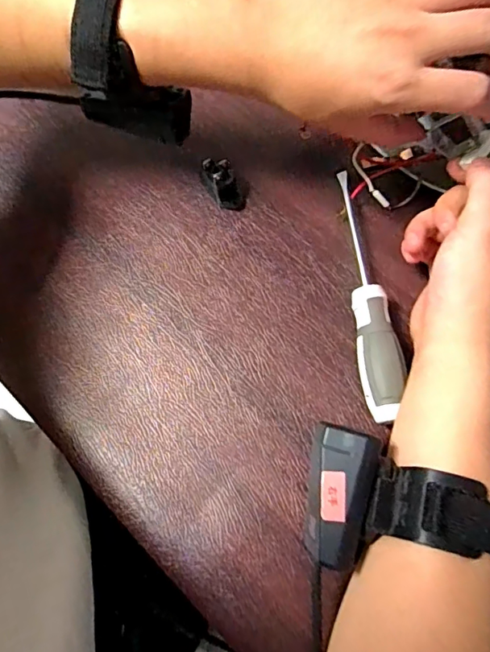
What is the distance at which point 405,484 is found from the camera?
9.71 inches

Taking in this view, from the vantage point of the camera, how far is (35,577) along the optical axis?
0.269 m

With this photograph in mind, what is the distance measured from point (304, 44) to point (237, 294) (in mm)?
159

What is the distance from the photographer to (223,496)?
299 mm

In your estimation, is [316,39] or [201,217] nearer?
[316,39]

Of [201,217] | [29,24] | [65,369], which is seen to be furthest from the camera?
[201,217]

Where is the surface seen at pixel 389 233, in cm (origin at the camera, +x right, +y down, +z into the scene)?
(10.6, -6.8, 35.9)

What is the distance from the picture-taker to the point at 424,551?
0.227 metres

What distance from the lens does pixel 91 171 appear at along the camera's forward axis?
394 millimetres

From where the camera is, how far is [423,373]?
26.9 cm

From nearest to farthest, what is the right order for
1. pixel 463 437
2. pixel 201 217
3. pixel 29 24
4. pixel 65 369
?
pixel 463 437 < pixel 29 24 < pixel 65 369 < pixel 201 217

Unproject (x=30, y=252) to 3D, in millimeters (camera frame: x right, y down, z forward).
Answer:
(-163, -56, 370)

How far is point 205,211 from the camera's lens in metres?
0.372

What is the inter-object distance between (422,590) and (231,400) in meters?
0.152

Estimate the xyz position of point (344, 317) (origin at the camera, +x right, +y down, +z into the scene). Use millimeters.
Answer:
(68, -6, 335)

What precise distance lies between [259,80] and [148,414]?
8.36 inches

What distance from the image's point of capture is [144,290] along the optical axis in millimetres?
352

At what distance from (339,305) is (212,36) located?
0.181m

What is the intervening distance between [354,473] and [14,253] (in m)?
0.290

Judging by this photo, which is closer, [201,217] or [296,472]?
[296,472]

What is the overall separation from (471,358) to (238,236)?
7.27 inches

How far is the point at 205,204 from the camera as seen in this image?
0.374m
